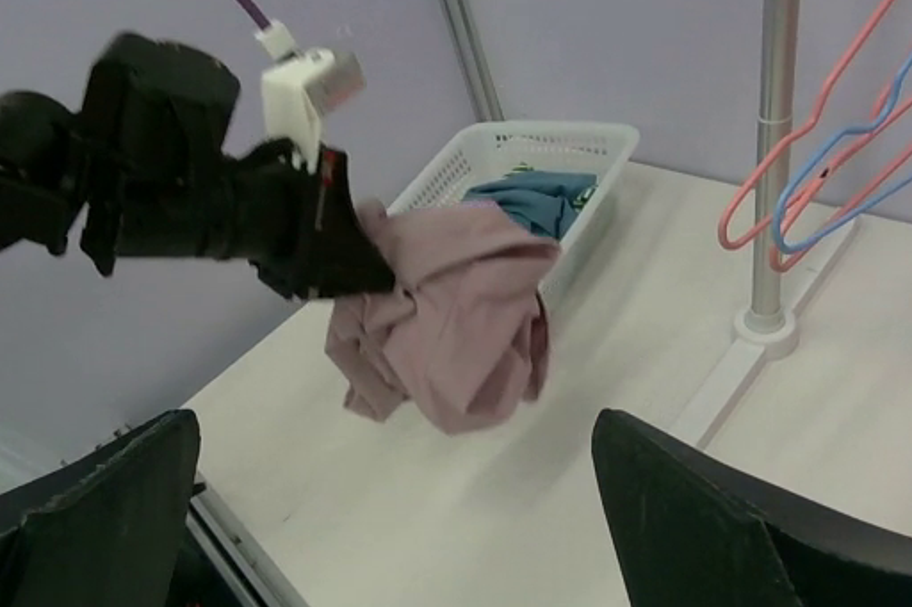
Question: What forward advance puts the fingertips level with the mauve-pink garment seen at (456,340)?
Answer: 9.1 in

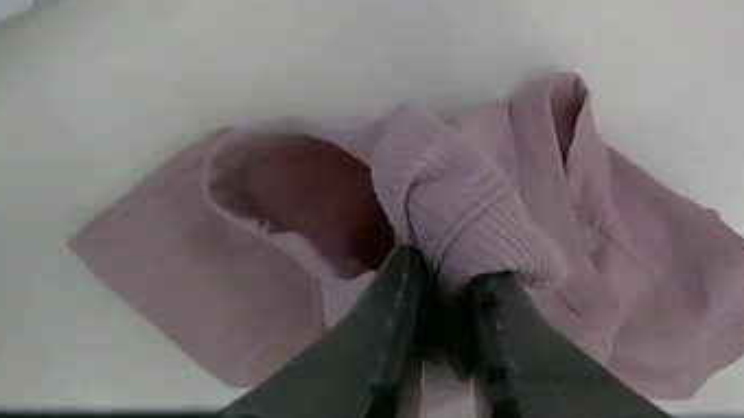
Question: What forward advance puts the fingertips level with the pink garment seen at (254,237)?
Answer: 5.8 in

